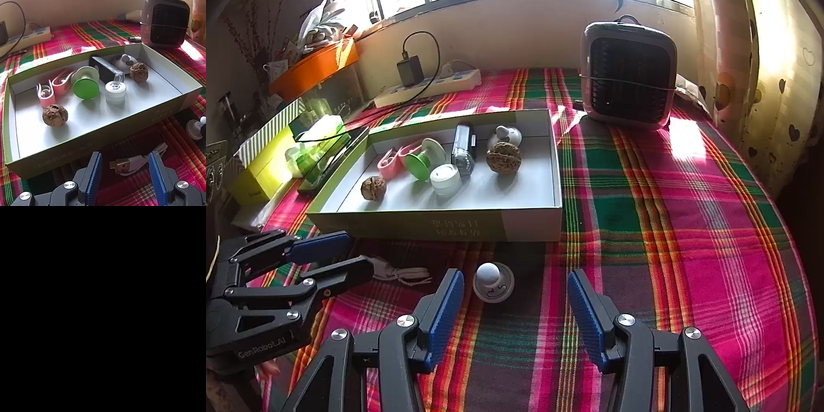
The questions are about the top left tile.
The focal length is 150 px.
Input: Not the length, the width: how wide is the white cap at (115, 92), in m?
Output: 0.025 meters
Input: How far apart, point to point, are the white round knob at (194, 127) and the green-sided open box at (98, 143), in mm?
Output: 110 millimeters
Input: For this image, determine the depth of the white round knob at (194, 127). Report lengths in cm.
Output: 16.5 centimeters
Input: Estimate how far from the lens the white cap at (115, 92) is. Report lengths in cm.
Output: 18.4 centimeters
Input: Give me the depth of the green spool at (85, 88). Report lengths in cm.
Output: 18.3 centimeters
